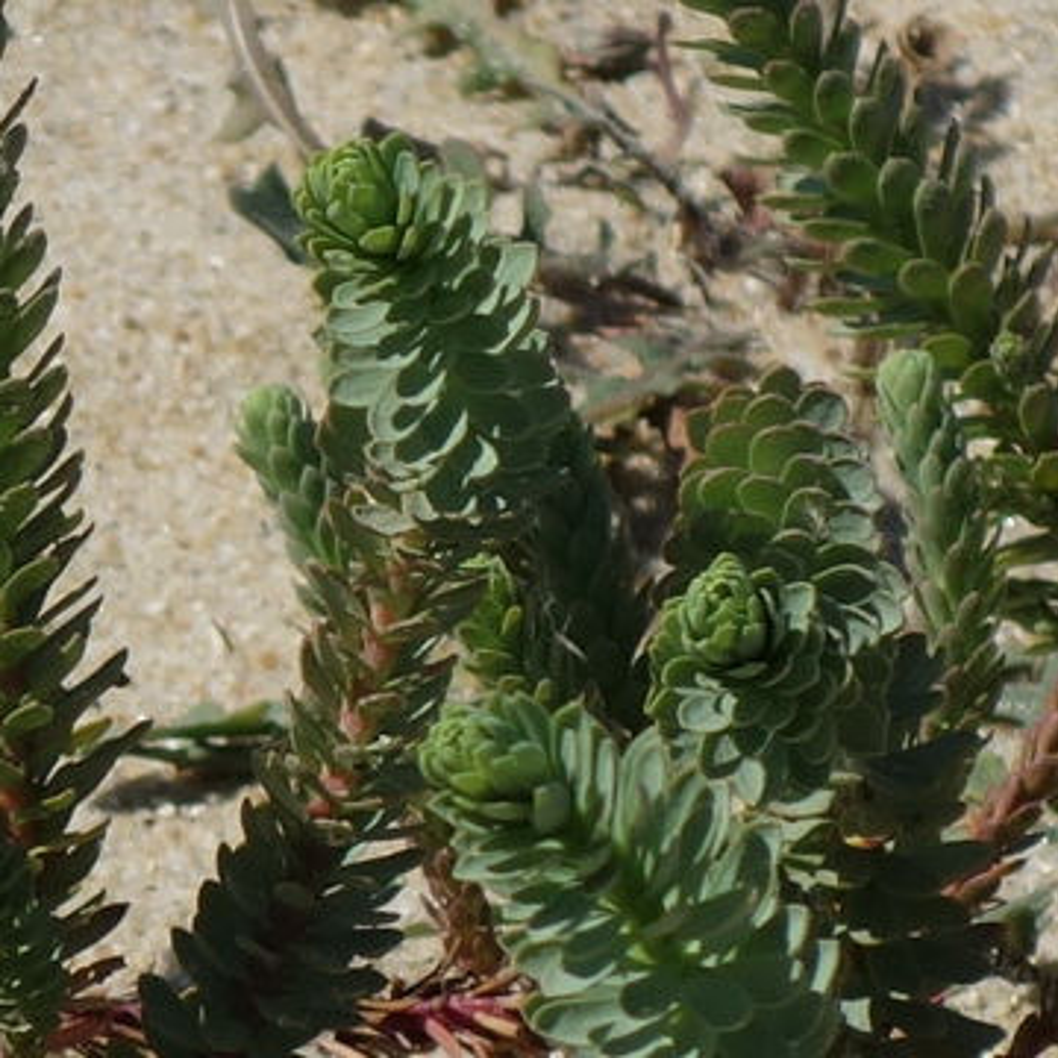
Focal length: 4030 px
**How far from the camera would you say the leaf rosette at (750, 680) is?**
18 inches

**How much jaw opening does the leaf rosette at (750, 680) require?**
1 inch

